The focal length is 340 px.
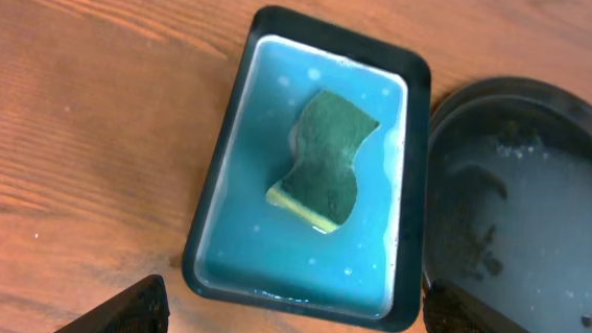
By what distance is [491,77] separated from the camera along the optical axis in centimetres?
40.8

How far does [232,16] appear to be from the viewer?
0.361 metres

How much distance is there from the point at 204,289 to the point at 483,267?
265 mm

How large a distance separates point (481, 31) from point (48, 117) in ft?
1.651

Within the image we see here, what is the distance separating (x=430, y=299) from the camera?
9.2 centimetres

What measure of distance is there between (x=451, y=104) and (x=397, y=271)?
199 mm

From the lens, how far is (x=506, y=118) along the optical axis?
15.85 inches

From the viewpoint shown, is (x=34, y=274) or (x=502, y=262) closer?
(x=34, y=274)

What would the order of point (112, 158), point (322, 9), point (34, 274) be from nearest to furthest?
point (34, 274) < point (112, 158) < point (322, 9)

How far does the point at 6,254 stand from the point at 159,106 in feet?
0.523

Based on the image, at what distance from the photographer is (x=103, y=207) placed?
268mm

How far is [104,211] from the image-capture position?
0.267 m

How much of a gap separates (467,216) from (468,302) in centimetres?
30.2

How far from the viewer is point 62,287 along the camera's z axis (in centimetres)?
24.3

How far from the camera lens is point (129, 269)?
0.846ft

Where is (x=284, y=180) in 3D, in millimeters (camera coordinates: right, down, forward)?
(-10, 11, 282)

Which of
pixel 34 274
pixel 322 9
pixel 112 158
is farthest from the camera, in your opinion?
pixel 322 9

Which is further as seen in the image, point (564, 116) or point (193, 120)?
point (564, 116)

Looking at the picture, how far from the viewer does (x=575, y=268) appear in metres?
0.354

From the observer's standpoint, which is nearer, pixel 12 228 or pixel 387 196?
pixel 12 228

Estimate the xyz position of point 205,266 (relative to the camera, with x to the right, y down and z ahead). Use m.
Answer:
(-0.072, 0.080, 0.268)

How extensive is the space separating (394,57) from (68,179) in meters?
0.325

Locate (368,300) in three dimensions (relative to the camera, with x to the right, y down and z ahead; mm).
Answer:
(62, 116, 290)
